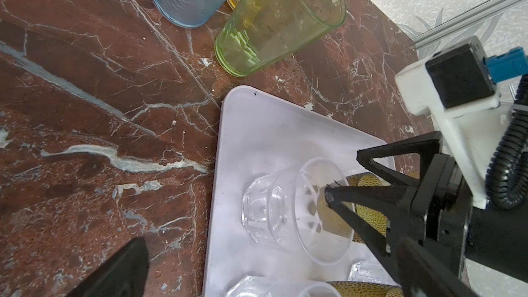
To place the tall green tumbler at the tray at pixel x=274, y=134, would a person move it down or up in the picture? down
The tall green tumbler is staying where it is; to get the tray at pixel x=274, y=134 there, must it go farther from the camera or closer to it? closer
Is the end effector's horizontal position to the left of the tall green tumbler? yes
